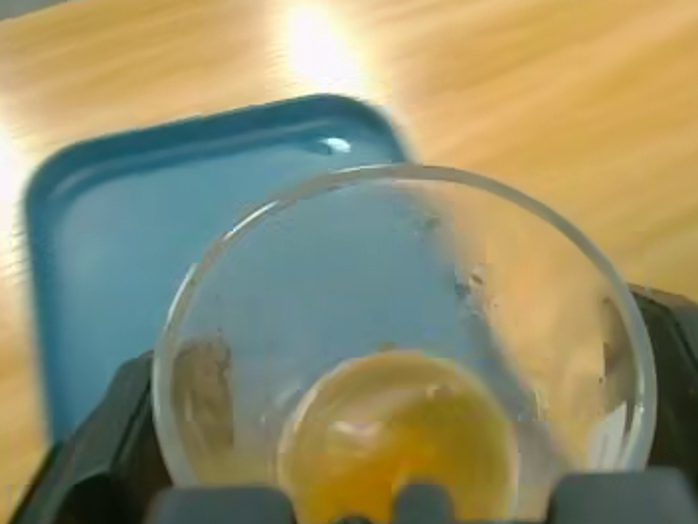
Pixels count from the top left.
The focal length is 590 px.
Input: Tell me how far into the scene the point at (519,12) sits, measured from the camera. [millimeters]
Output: That's 355 mm.
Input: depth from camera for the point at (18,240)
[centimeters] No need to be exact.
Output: I'd say 26 cm.
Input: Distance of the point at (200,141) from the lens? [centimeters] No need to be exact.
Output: I'd say 30 cm.
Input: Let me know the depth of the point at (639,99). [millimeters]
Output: 317 mm from the camera.
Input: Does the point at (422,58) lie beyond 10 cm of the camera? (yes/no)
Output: yes
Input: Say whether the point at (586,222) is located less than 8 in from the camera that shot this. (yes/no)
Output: no
